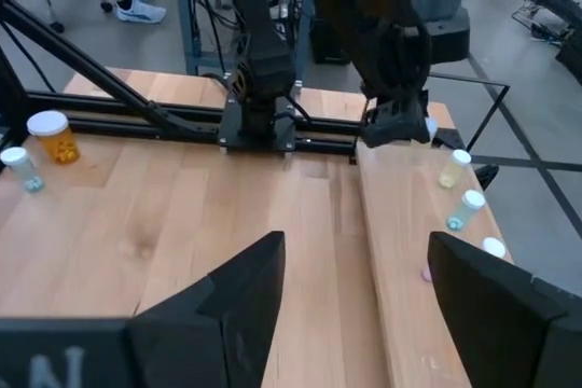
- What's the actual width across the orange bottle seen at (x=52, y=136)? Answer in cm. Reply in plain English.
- Side to side, the width of the orange bottle seen at (x=52, y=136) is about 4.1cm.
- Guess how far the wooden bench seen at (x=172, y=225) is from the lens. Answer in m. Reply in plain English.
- From where the picture was taken, the wooden bench seen at (x=172, y=225) is about 0.474m away.
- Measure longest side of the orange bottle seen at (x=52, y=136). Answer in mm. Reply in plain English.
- The estimated length of the orange bottle seen at (x=52, y=136) is 76mm.
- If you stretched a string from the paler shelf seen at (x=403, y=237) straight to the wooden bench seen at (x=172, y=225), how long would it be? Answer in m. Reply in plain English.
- Measured in 3D, the distance from the paler shelf seen at (x=403, y=237) to the wooden bench seen at (x=172, y=225) is 0.313m.
